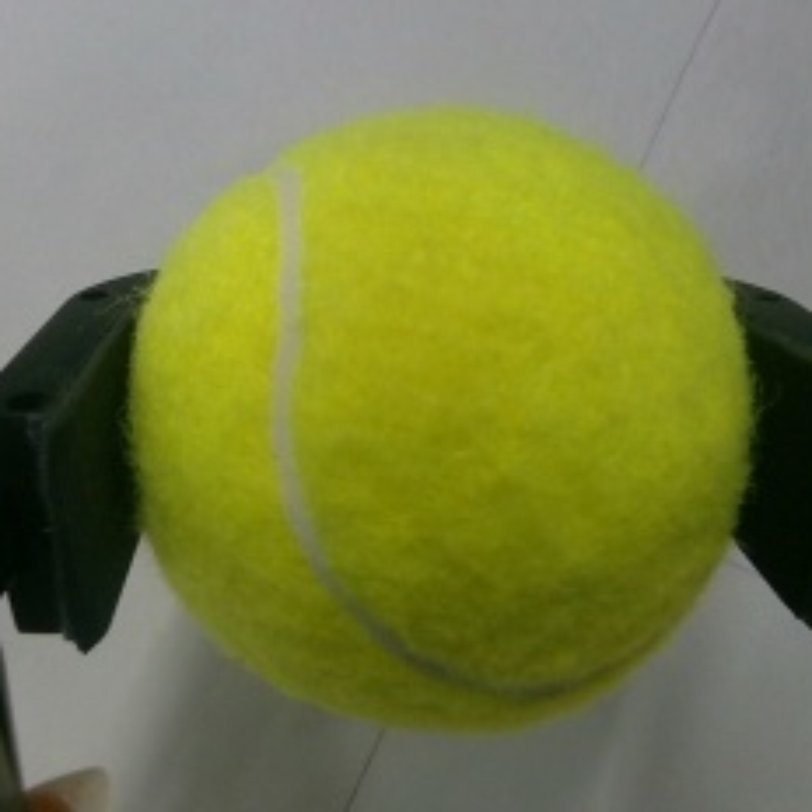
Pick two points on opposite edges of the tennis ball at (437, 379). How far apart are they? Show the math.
Actual size ≈ 5.1 cm
Endpoints: (437, 110), (437, 726)
Apparent size = 726 - 110 = 616 px
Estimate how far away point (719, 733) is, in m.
0.130
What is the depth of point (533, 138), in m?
0.060
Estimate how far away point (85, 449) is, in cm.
7.8
